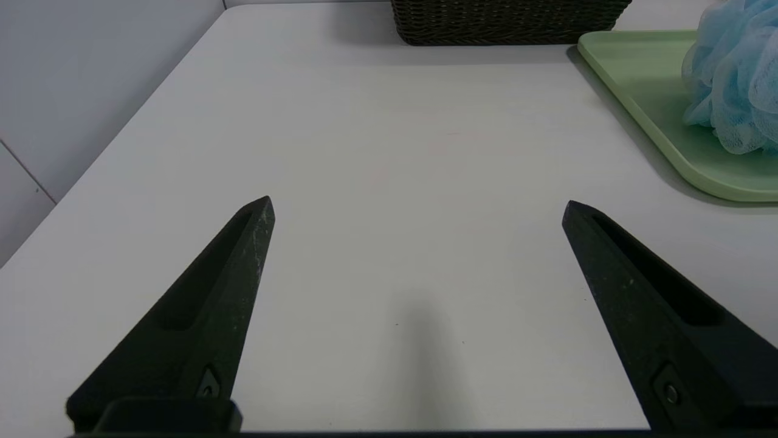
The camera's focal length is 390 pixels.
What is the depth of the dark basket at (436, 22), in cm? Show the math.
True span ≈ 23.5 cm
Edge pixels: (395, 22), (614, 22)
Apparent span = 614 − 395 = 219 px
Depth = focal length × true span ÷ apparent span = 390 × 23.5 ÷ 219 = 41.8 cm
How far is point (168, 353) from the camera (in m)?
0.068
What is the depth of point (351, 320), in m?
0.195
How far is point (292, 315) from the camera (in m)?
0.198
